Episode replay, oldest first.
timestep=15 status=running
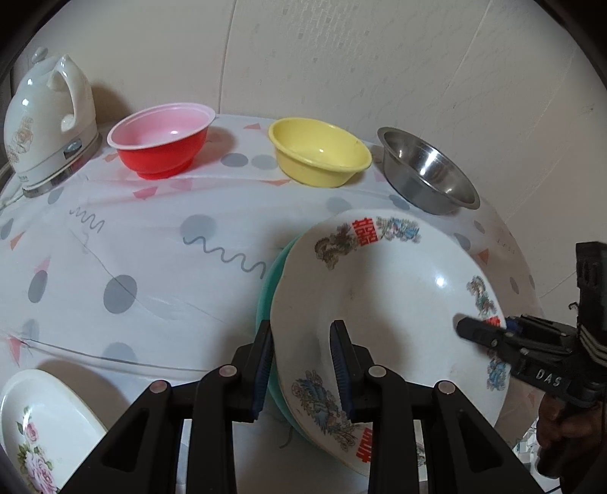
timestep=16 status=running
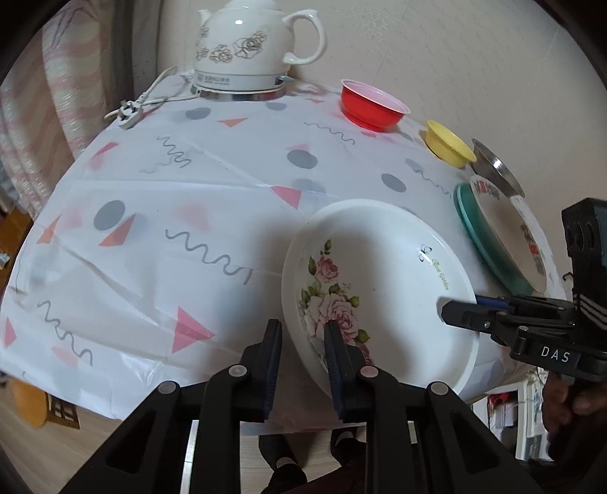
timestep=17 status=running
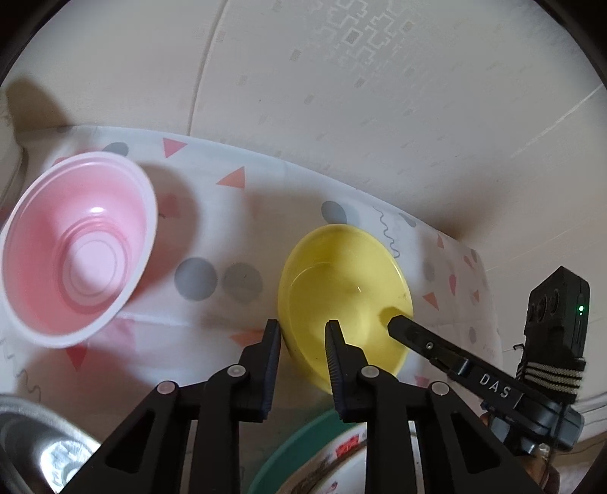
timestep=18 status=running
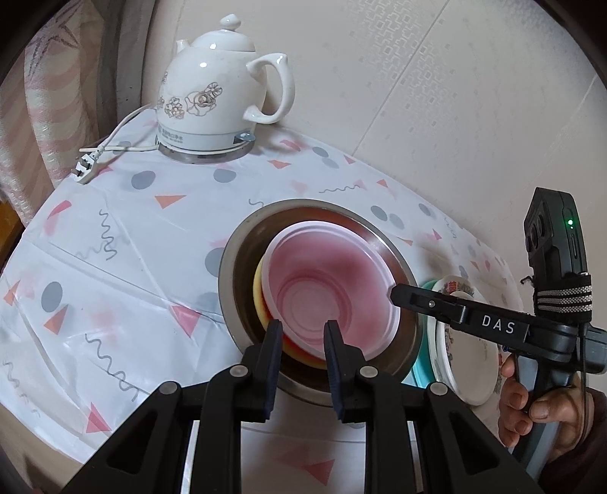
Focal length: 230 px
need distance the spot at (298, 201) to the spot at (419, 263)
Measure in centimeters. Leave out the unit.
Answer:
21.2
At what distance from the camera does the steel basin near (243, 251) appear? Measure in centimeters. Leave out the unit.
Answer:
16.4
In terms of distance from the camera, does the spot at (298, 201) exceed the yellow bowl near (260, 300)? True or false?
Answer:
true
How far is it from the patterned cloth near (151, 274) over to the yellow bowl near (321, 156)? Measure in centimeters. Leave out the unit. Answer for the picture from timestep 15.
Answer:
23.7
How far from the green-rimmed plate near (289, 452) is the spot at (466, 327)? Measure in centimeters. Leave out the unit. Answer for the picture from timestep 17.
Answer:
31.4
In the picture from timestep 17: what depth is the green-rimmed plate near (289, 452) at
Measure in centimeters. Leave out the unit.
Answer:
11.8
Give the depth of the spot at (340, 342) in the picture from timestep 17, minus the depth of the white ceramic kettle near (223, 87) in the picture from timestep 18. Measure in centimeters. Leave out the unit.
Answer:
-9.4
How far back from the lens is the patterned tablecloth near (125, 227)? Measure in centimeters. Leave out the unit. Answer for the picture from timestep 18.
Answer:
18.3
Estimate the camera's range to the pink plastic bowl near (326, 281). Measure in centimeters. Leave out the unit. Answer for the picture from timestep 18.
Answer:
22.3
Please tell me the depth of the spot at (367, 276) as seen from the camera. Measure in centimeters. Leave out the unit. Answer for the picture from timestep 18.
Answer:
20.6
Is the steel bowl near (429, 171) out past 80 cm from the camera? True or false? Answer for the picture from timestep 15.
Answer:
false
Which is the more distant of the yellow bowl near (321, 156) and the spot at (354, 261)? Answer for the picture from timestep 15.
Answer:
yellow bowl near (321, 156)
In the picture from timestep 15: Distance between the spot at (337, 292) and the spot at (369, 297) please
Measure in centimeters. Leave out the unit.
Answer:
3.0
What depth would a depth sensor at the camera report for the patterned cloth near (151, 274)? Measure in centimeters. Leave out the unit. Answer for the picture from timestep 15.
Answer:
14.4
